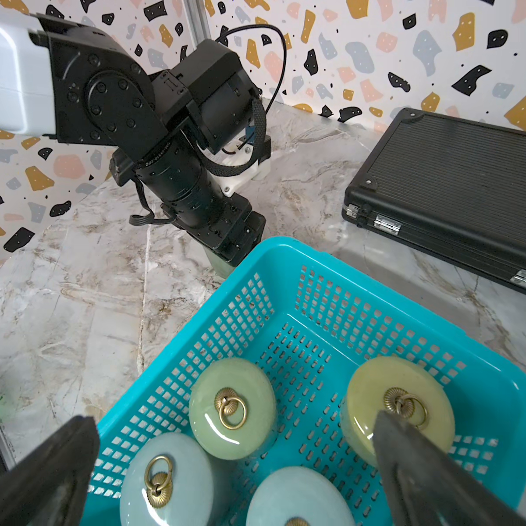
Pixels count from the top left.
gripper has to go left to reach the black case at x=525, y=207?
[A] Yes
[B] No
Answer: B
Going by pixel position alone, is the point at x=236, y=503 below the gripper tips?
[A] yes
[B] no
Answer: A
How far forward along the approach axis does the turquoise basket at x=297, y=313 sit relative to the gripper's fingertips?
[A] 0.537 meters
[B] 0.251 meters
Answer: B
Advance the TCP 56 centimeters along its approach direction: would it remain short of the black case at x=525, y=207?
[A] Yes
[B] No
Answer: B
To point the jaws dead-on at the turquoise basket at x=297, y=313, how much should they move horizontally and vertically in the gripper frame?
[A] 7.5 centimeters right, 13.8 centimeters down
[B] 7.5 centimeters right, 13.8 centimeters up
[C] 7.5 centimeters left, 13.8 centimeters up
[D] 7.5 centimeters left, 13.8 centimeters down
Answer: A
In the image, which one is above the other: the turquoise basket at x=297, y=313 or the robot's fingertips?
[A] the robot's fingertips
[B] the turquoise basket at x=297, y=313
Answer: B
